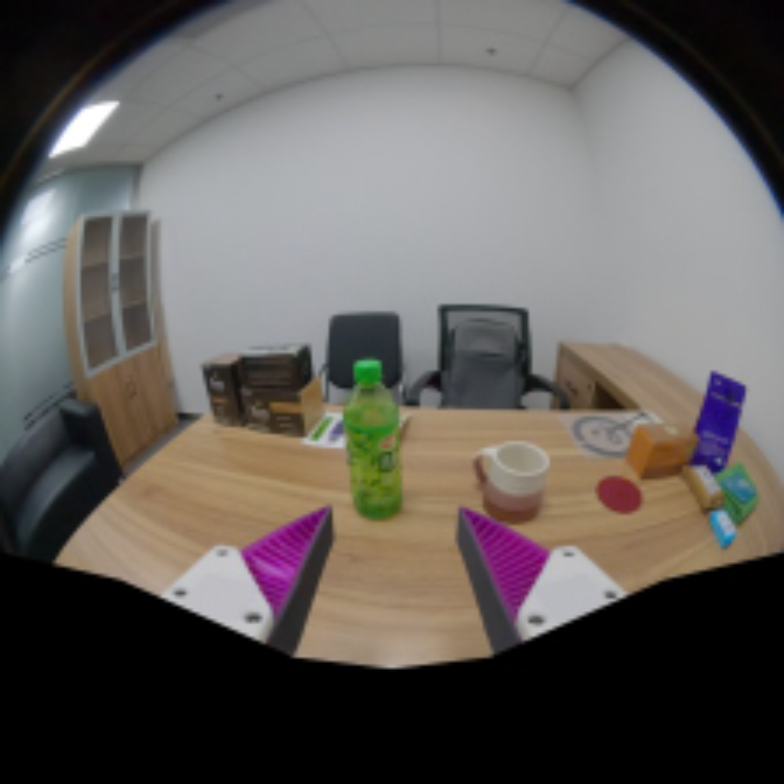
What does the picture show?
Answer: An office with a wood-look desk holding a green bottle, a mug, boxes and small packages, with two gripper fingers in front and chairs behind.
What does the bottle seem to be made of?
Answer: Clear plastic
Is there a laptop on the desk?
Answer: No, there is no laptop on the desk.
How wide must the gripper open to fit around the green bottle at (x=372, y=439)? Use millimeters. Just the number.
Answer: 69
